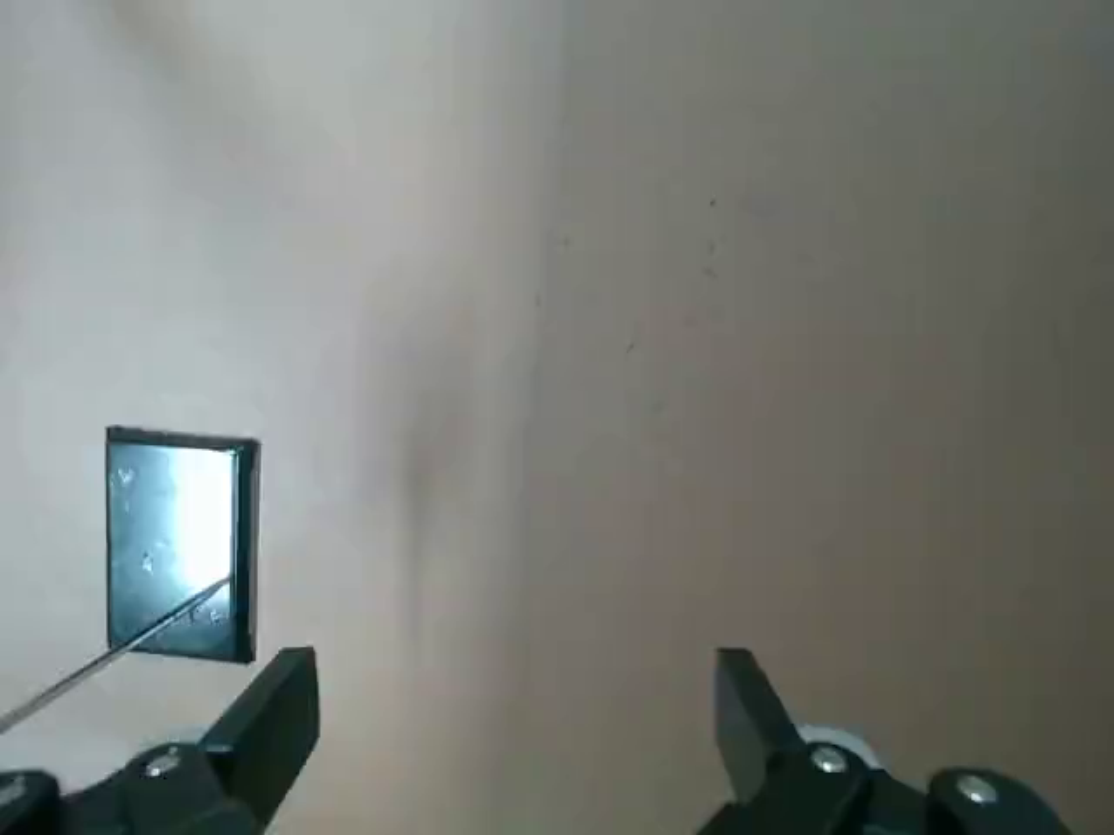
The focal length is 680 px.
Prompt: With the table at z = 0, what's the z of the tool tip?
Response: 422 mm.

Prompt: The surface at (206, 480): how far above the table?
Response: 17 mm.

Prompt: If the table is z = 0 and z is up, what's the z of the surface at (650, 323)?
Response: 0 mm.

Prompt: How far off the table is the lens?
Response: 568 mm.

